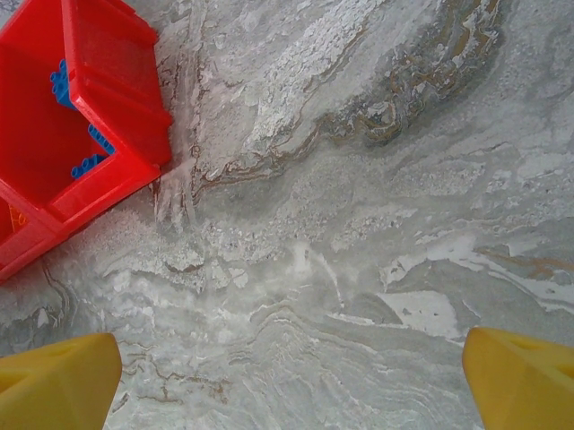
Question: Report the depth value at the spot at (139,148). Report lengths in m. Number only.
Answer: 0.236

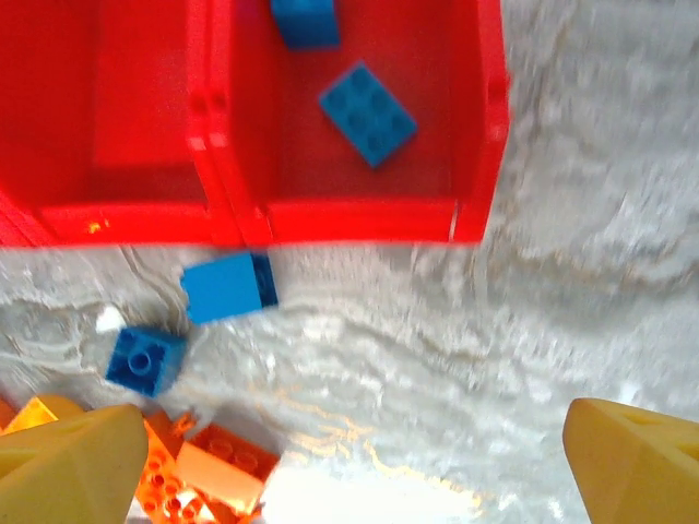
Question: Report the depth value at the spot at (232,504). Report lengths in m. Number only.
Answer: 0.218

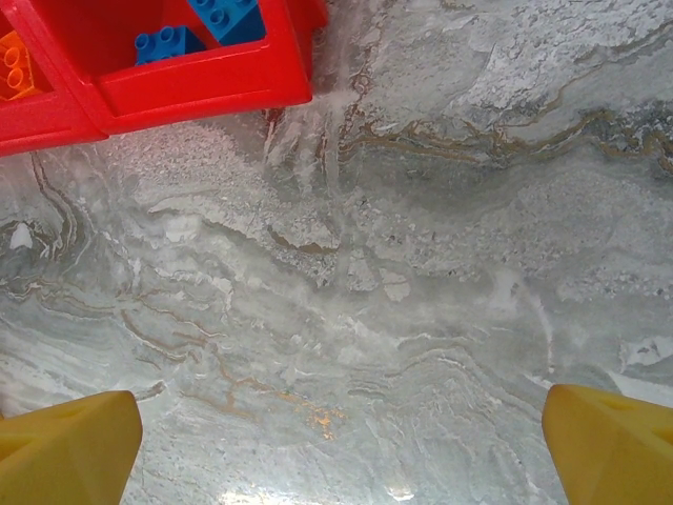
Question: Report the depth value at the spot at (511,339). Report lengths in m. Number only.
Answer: 0.168

